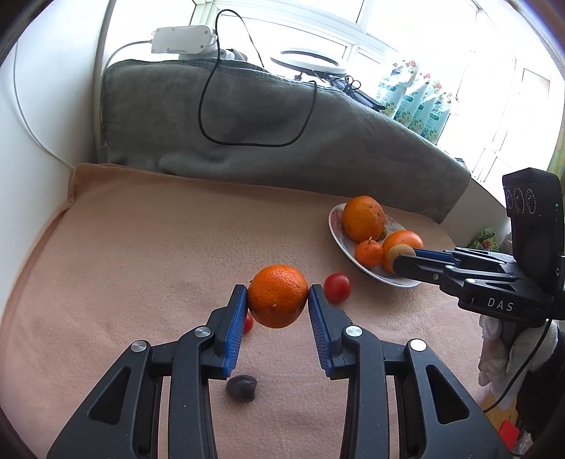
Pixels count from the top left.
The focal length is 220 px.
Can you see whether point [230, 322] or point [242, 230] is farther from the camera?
point [242, 230]
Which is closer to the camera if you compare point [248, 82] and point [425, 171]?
point [248, 82]
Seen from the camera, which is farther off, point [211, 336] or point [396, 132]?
point [396, 132]
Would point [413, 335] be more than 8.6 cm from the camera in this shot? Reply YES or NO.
YES
